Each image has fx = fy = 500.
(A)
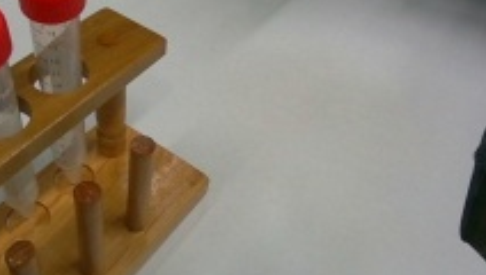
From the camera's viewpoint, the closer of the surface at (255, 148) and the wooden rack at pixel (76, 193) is the wooden rack at pixel (76, 193).
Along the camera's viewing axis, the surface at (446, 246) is twenty-seven centimetres out.
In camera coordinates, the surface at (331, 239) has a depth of twenty-six centimetres.
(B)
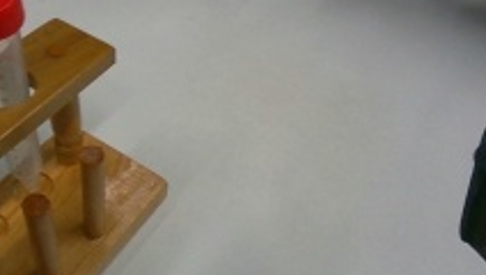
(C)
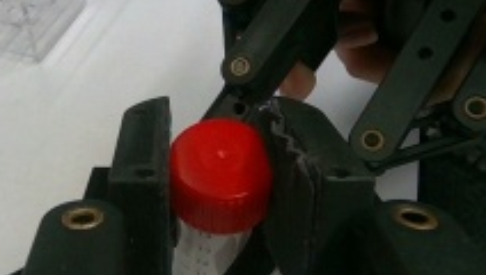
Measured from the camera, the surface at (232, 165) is eight centimetres away.
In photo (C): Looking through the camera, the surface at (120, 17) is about thirty-nine centimetres away.
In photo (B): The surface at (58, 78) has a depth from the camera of nineteen centimetres.
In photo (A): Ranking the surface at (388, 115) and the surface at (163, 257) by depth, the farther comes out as the surface at (388, 115).
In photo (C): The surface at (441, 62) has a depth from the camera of twelve centimetres.
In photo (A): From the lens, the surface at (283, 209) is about twenty-seven centimetres away.
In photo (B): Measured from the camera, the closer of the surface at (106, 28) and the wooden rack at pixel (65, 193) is the wooden rack at pixel (65, 193).
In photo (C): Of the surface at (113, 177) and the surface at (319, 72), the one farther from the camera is the surface at (319, 72).
